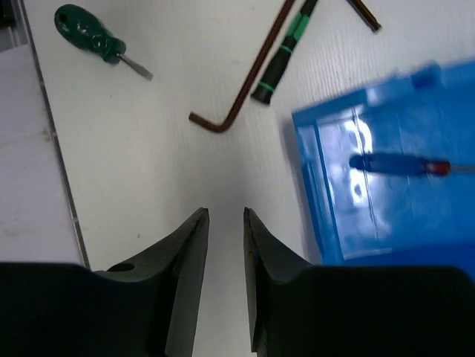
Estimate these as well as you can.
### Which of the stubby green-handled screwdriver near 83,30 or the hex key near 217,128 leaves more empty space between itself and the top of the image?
The hex key

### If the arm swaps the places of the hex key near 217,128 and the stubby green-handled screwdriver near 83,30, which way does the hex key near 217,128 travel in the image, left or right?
Left

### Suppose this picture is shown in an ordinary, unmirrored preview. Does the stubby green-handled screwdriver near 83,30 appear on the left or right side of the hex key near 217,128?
Left

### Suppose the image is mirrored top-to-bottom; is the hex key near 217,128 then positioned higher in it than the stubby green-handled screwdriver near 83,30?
Yes

